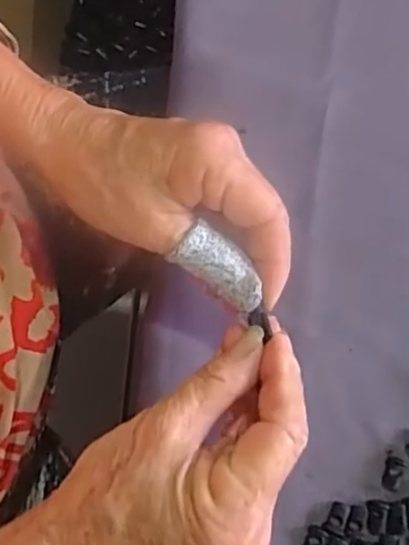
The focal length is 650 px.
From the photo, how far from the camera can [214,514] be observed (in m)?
0.238

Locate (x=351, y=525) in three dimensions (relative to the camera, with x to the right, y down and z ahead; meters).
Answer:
(0.071, 0.121, 0.322)

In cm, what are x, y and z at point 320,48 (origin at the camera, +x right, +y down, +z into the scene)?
(6.3, -12.2, 34.0)

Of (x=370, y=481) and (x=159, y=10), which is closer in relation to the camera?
(x=370, y=481)

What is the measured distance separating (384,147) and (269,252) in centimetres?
10.9

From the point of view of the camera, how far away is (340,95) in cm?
33.8

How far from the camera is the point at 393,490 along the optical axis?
323 millimetres

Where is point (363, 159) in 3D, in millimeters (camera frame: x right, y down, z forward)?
(84, -60, 338)

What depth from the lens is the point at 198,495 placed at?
0.796 ft

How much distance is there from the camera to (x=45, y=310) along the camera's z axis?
1.211 ft

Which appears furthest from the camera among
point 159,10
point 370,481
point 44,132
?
point 159,10

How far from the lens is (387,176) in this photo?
1.108 feet

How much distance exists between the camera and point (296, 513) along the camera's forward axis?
32.6 centimetres

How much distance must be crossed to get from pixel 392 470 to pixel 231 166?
17.4 cm

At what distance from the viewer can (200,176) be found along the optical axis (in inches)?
10.29

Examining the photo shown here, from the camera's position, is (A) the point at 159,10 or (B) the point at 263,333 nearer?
(B) the point at 263,333

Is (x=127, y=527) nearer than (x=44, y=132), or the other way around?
(x=127, y=527)

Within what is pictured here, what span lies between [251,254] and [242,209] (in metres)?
0.023

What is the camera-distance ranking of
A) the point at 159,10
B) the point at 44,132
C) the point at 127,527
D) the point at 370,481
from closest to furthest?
the point at 127,527
the point at 44,132
the point at 370,481
the point at 159,10

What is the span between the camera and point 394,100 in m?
0.338

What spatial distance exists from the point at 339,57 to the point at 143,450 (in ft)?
0.735

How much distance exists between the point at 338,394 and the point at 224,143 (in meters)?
0.146
